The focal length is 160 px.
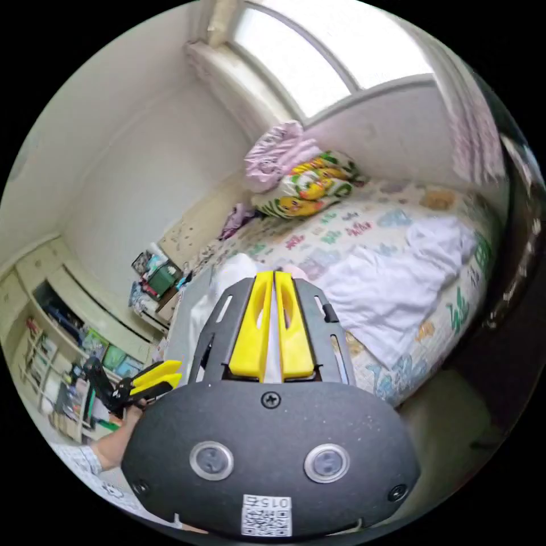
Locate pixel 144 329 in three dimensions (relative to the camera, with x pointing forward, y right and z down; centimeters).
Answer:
(262.1, -277.0, 113.2)

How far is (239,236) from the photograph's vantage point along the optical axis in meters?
2.013

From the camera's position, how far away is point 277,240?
126.4 cm

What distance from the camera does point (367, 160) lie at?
99.1cm

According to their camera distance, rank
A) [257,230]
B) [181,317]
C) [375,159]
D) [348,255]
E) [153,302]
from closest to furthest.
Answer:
[348,255]
[375,159]
[181,317]
[257,230]
[153,302]

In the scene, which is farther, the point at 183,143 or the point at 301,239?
the point at 183,143

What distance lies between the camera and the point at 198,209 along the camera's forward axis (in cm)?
235.4

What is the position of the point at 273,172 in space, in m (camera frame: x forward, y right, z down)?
(1.059, -0.008, -0.778)

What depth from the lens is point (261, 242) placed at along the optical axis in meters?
1.453

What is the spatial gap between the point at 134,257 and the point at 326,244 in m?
3.230

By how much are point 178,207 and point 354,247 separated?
271.8 cm

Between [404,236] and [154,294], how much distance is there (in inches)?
125.81

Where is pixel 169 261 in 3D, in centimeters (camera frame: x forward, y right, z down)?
(248.1, -187.0, -26.5)

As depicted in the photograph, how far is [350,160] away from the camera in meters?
1.083

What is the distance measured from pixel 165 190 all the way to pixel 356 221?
282.5 cm

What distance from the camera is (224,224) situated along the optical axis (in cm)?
254.8

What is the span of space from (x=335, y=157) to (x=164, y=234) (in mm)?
2763

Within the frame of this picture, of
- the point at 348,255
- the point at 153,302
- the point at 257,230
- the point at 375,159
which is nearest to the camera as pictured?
the point at 348,255

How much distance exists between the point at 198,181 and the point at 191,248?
114.1 cm

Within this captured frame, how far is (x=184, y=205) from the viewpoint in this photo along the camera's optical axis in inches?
89.75

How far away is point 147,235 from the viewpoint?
2.253 metres

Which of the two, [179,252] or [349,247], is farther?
[179,252]
